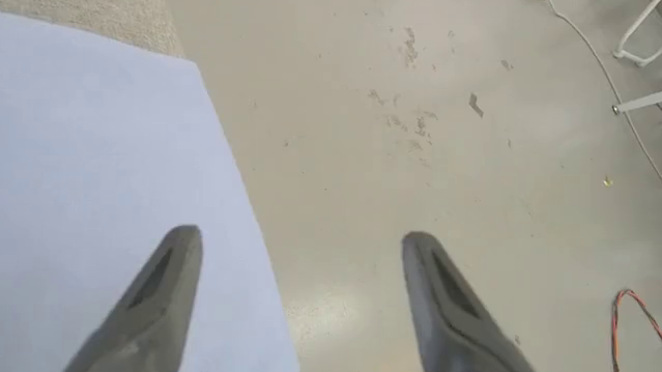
**Question:** Can you tell how far the spot at x=598, y=54 is from the camera? (in centimetres)
**Answer:** ~178.9 centimetres

**Question:** Can you tell how far the spot at x=347, y=255 is from the camera? (in centimetres)
**Answer:** ~70.5 centimetres

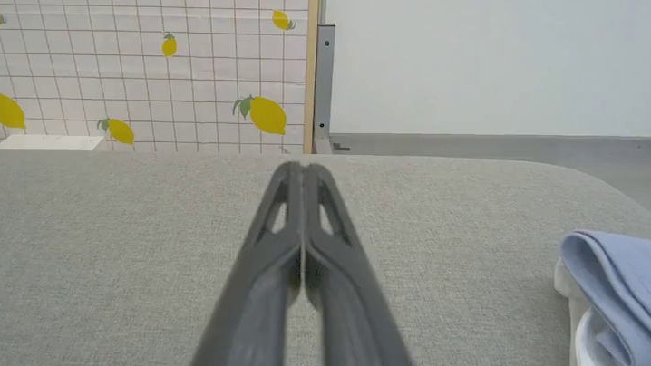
**Question:** Can you tell how far the spot at x=344, y=51 is from the camera? (in centimetres)
**Answer:** ~110.2 centimetres

**Question:** Can you tell how far the spot at x=489, y=44 is from the camera? (in centimetres)
**Answer:** ~112.6 centimetres

